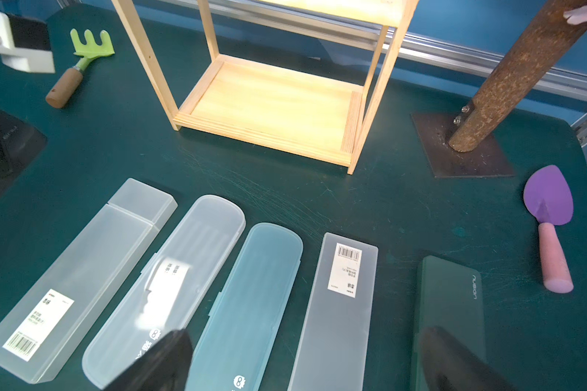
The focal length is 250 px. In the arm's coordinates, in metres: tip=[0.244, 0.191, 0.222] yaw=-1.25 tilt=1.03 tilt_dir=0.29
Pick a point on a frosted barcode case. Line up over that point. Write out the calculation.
Frosted barcode case: at (30, 344)
Going straight down, the gripper lands at: (291, 366)
Gap right in the image ≈ -0.270 m
Gap up in the image ≈ 0.015 m
Image right, in the arm's axes = (cos(yaw), sin(yaw)) = (cos(-1.25), sin(-1.25)) = (0.315, -0.949)
Image up, in the arm's axes = (-sin(yaw), cos(yaw)) = (0.949, 0.315)
Move = gap right * image right + gap up * image up = -0.270 * (0.315, -0.949) + 0.015 * (0.949, 0.315) = (-0.071, 0.261) m
Goal = tip + move = (0.244, 0.191) + (-0.071, 0.261) = (0.173, 0.452) m
Distance to move = sqrt((-0.071)^2 + 0.261^2) = 0.270 m
Lined up before moving (within 0.02 m)? 0.270 >= 0.02, so no
